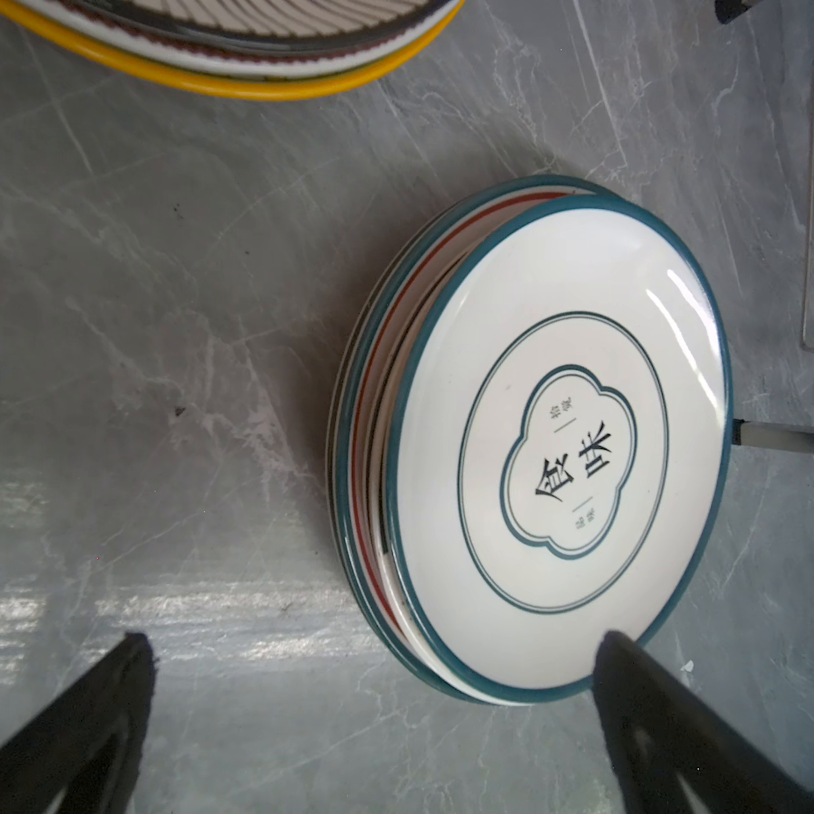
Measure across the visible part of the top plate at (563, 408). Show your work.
Real size ≈ 17.7 cm
Opposite edges: (515, 700), (601, 197)
Size in the image = sqrt((601 - 515)^2 + (700 - 197)^2) = 510 px
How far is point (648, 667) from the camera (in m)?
0.08
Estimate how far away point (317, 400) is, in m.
0.17
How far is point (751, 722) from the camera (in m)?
0.34
